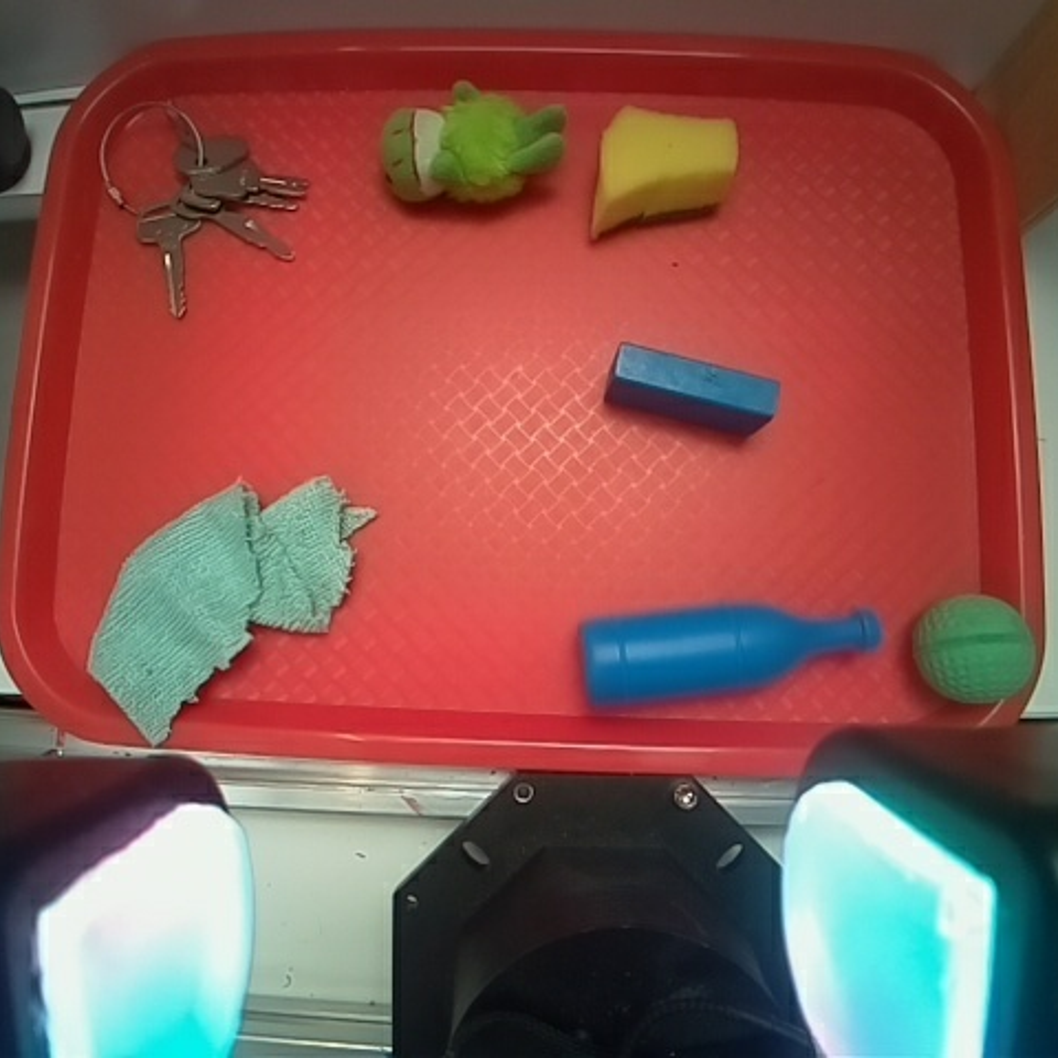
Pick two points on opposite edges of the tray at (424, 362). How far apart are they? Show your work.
Actual size ≈ 43.0 cm
Opposite edges: (18, 386), (1029, 415)
Size in pixels = sqrt((1029 - 18)^2 + (415 - 386)^2) = 1011 px
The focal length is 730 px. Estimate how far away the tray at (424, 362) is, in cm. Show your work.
Depth = focal length * actual size / size in pixels = 730 * 43.0 / 1011 = 31.0 cm
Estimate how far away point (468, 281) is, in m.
0.318
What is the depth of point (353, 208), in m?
0.322
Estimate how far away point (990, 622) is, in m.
0.269
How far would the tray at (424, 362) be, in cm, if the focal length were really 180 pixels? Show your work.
Depth = focal length * actual size / size in pixels = 180 * 43.0 / 1011 = 7.7 cm
